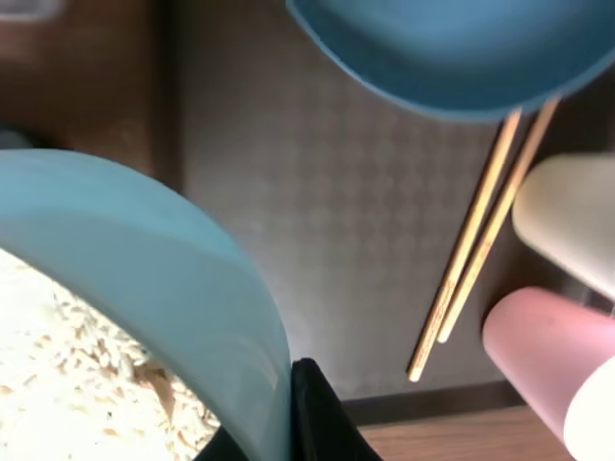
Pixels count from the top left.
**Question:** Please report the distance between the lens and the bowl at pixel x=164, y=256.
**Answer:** The depth is 6.8 cm.

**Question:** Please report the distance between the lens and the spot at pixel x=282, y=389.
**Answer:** The depth is 7.7 cm.

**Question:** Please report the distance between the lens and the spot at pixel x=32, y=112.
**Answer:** The depth is 18.7 cm.

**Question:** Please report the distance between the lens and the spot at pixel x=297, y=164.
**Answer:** The depth is 22.3 cm.

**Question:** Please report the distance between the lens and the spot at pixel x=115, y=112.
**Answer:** The depth is 19.6 cm.

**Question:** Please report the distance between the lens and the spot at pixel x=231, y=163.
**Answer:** The depth is 21.5 cm.

